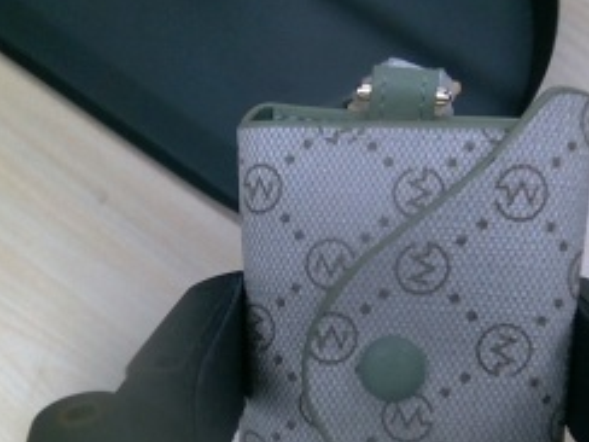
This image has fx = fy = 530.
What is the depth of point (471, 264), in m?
0.076
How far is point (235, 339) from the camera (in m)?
0.084
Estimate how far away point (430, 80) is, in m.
0.082
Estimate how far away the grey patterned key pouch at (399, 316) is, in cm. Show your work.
Physical size: about 5.0 cm
Endpoints: (249, 314), (570, 319)
Apparent size = sqrt((570 - 249)^2 + (319 - 314)^2) = 321 px
Distance from the camera = focal length * physical size / apparent size = 530 * 5.0 / 321 = 8.3 cm
